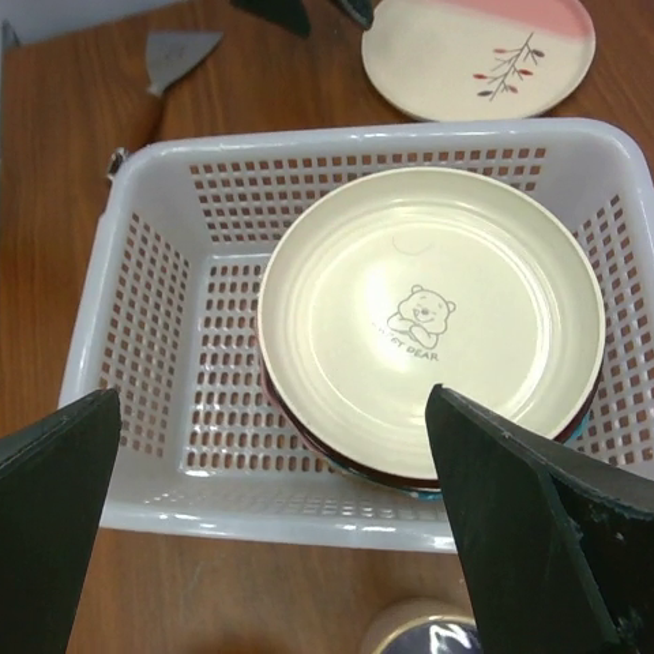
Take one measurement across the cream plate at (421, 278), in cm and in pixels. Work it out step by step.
Actual size ≈ 19.7 cm
Opposite edges: (268, 374), (587, 262)
Size in the image = √((587 - 268)² + (374 - 262)²) = 338 px
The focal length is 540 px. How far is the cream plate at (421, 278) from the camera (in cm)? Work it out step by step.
Depth = focal length × actual size / size in the image = 540 × 19.7 / 338 = 31.5 cm
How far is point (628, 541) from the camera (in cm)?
6.4
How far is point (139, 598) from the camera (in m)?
0.37
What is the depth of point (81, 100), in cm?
57.1
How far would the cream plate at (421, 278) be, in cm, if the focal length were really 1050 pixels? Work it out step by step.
Depth = focal length × actual size / size in the image = 1050 × 19.7 / 338 = 61.2 cm
